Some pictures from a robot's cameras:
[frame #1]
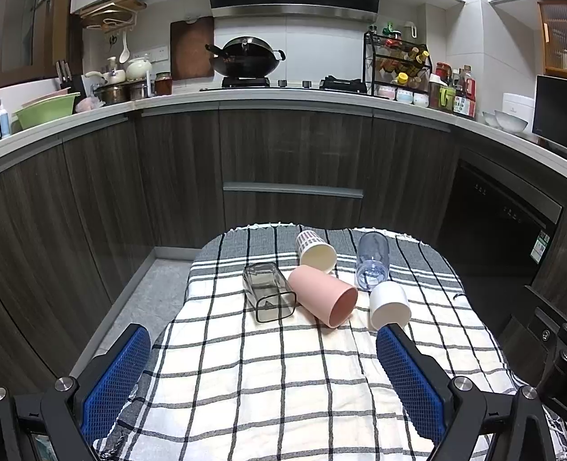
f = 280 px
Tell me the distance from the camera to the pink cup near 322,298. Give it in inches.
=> Approximately 15.9 inches
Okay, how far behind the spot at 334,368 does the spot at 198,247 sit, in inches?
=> Approximately 37.4 inches
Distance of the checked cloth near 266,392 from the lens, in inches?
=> Approximately 12.3 inches
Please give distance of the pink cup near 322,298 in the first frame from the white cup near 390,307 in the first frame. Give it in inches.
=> Approximately 4.2 inches
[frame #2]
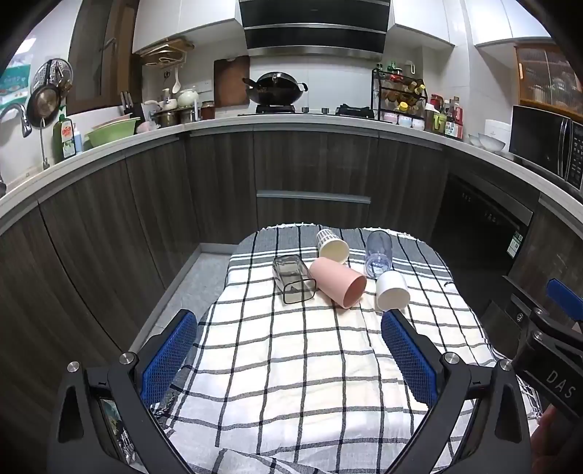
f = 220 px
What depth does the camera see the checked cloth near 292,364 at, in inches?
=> Approximately 12.6 inches
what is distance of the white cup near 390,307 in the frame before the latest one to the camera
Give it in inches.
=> Approximately 15.3 inches
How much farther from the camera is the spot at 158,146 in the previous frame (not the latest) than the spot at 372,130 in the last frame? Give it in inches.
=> 6.6 inches
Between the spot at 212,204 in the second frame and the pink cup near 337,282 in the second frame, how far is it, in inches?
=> Approximately 39.1 inches
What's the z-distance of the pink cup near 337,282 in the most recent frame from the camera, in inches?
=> Approximately 15.9 inches
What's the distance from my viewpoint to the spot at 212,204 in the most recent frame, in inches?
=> Approximately 47.0 inches
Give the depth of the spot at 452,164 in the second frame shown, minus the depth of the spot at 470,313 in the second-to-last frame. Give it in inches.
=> 15.6 inches
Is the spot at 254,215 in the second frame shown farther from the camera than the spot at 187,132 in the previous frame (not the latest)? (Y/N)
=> Y
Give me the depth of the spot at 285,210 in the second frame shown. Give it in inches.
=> Approximately 46.2 inches
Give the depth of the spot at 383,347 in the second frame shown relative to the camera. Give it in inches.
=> Approximately 13.3 inches
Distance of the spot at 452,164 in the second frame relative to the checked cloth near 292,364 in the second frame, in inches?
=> Approximately 44.5 inches
